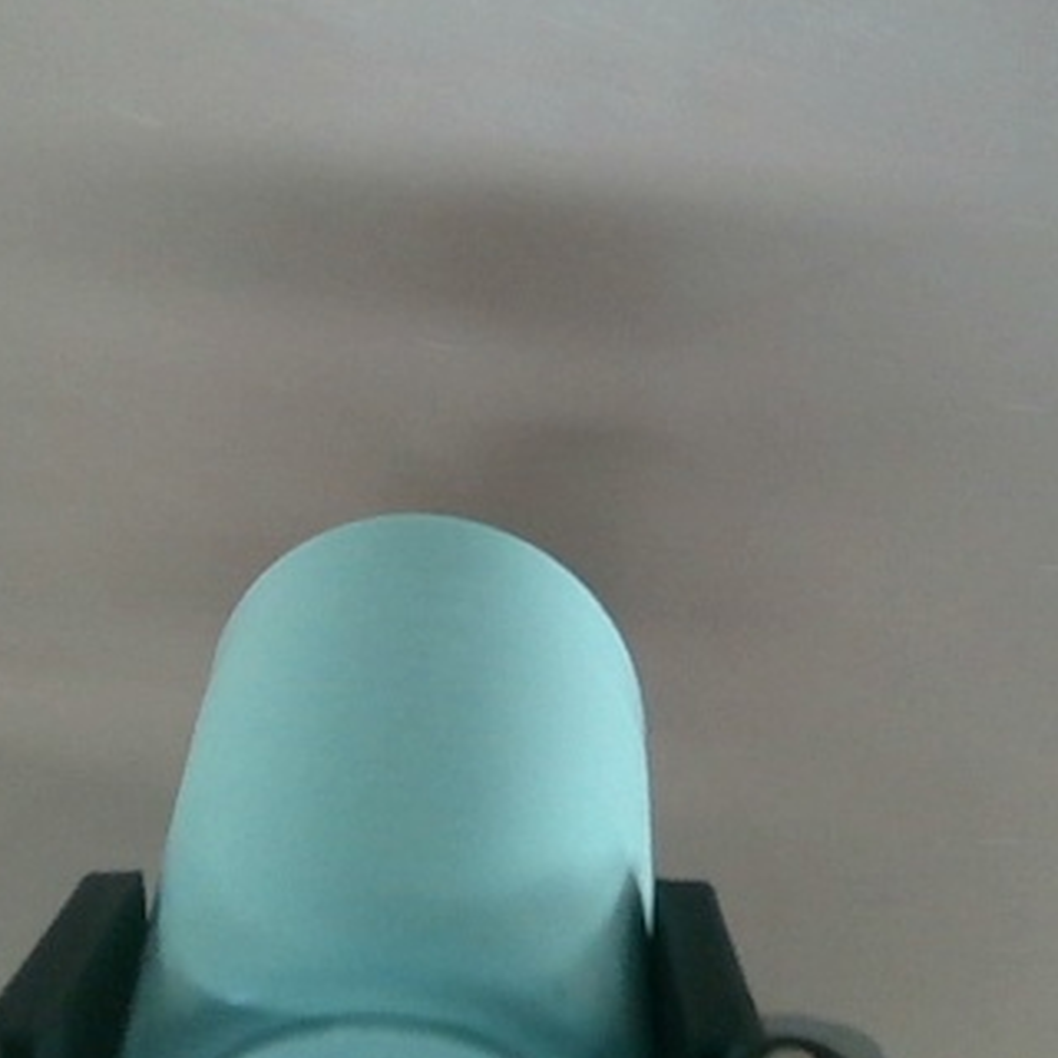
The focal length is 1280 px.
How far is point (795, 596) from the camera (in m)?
0.36
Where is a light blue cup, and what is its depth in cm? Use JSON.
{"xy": [391, 1049], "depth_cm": 11.9}
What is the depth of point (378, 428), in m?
0.35
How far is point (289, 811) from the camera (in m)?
0.14
